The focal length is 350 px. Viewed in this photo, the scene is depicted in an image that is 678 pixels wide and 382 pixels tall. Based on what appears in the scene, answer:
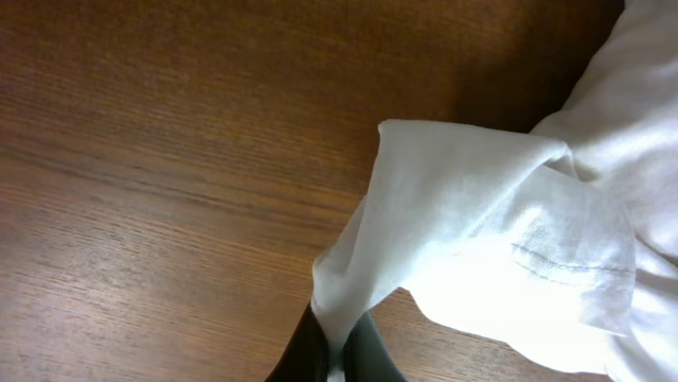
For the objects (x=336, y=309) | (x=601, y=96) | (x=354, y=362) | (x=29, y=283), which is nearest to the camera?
(x=354, y=362)

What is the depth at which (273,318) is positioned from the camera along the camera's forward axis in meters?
0.185

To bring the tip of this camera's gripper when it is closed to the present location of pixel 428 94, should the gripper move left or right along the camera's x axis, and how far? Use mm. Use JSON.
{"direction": "right", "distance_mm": 40}

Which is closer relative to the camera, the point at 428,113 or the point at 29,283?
the point at 428,113

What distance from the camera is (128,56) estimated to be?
15.5 cm

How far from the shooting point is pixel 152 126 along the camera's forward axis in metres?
0.162

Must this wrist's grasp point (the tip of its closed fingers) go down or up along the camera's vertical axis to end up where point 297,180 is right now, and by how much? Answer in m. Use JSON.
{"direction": "up", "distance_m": 0.039}

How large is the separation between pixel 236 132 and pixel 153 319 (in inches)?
4.55

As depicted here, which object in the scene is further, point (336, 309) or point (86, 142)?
point (86, 142)

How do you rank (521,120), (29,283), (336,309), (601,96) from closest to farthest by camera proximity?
(336,309) < (601,96) < (521,120) < (29,283)

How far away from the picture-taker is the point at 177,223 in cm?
17.3

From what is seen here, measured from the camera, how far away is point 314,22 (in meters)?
0.149

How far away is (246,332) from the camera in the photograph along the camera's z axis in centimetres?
18.7

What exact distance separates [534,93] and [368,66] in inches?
2.95

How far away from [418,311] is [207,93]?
150mm

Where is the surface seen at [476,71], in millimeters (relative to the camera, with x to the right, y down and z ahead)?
(60, -53, 151)

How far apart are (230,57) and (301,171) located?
0.060 metres

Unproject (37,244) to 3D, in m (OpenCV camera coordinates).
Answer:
(-0.160, 0.028, 0.180)

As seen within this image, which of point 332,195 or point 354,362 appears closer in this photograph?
point 354,362

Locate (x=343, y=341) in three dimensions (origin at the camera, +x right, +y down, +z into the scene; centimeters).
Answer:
(0.1, 3.2, 7.3)

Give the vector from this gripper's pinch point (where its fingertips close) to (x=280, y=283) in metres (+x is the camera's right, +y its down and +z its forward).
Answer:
(-0.031, 0.014, 0.084)

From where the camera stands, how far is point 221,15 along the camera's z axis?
0.490ft

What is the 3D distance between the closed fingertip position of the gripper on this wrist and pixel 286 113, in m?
0.097

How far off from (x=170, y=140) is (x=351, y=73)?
91 mm

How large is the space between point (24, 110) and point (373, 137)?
0.547 feet

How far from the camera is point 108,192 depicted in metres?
0.171

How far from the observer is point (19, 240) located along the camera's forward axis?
0.179m
